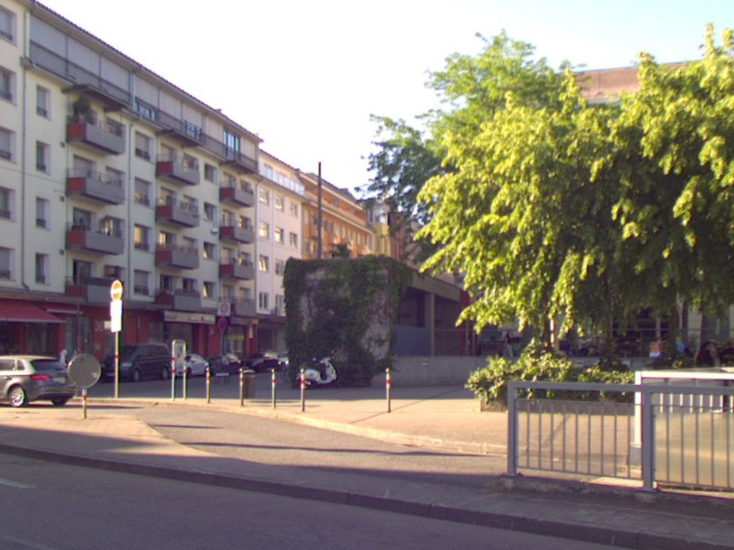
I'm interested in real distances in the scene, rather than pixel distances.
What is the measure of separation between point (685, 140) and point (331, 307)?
19.1 metres

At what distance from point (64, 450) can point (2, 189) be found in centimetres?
3373

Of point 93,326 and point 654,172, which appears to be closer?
point 654,172

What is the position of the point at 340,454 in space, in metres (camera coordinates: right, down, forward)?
(-0.38, 2.50, 12.66)

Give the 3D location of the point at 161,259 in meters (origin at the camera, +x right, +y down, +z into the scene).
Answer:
(-13.12, -0.92, 56.43)

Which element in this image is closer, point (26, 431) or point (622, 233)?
point (26, 431)

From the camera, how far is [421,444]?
13908mm

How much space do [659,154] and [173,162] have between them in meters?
43.0

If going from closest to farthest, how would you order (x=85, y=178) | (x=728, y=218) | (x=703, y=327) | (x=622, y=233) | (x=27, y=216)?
(x=728, y=218), (x=622, y=233), (x=27, y=216), (x=85, y=178), (x=703, y=327)

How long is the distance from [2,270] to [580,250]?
32499mm

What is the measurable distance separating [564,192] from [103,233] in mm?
35267

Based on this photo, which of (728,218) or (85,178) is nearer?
(728,218)

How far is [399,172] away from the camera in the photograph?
3427cm

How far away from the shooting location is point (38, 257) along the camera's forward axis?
150 ft

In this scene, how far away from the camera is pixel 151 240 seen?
2224 inches

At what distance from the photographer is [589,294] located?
18.9 meters

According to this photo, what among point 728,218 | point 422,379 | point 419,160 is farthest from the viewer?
point 419,160

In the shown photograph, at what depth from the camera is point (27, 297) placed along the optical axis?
42449 millimetres

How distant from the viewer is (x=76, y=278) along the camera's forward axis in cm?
5166

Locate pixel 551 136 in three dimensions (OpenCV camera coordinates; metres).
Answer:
(3.82, -2.77, 18.87)

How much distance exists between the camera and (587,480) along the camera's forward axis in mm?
10279

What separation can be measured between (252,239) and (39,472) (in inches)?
2340

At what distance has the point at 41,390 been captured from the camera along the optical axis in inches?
918
